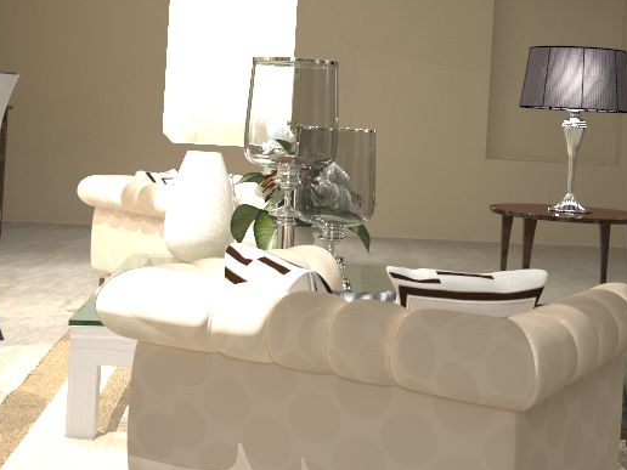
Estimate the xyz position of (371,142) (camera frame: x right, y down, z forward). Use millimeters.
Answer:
(164, -262, 3048)

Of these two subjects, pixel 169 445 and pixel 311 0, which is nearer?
pixel 169 445

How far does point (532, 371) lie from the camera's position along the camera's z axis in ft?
5.09

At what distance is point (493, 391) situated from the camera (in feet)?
5.22

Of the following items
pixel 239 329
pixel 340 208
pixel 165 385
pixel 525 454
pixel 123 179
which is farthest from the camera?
pixel 123 179

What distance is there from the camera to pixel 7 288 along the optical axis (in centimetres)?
499

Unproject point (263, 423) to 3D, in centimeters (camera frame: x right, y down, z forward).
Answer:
(-8, 31, 187)

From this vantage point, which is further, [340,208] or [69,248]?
[69,248]

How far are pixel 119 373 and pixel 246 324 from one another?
68.2 inches

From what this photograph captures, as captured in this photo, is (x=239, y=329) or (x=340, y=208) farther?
(x=340, y=208)

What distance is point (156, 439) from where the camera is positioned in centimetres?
200

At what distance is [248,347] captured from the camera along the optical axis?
1.82m

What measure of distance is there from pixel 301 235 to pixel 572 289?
260cm

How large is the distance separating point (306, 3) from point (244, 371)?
605cm

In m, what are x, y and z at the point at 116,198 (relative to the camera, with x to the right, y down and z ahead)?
(-0.78, -0.15, 4.35)

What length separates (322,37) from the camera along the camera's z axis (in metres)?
7.67

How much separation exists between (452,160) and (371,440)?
6.19m

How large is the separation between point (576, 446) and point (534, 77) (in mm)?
2704

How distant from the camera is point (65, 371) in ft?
11.4

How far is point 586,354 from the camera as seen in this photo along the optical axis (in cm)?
173

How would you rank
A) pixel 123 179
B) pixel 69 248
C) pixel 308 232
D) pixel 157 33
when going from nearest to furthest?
pixel 308 232 < pixel 123 179 < pixel 69 248 < pixel 157 33

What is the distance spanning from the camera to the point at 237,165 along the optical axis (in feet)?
25.4

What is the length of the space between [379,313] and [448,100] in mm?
6215
